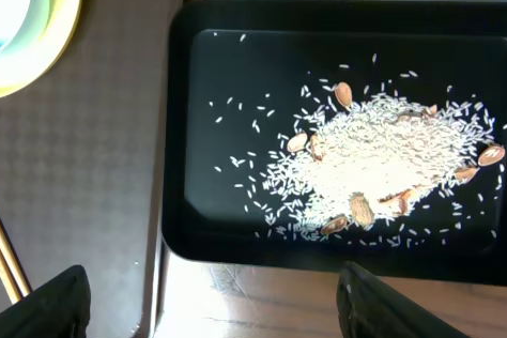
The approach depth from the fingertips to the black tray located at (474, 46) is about 20.3 cm.
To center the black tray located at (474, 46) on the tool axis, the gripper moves 20.0 cm to the right and 4.6 cm up.
